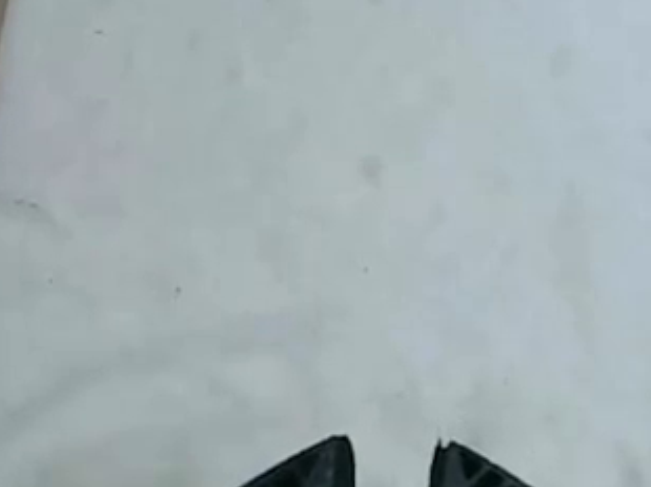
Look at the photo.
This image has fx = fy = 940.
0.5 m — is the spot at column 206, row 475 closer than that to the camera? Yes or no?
Yes.

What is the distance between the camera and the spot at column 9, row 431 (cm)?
21.8 cm.

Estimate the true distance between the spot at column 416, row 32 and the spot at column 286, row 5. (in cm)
4.1 cm.

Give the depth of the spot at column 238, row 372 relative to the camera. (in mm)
236 mm.

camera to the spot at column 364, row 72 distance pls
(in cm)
29.1 cm.

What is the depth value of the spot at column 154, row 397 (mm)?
226 mm.

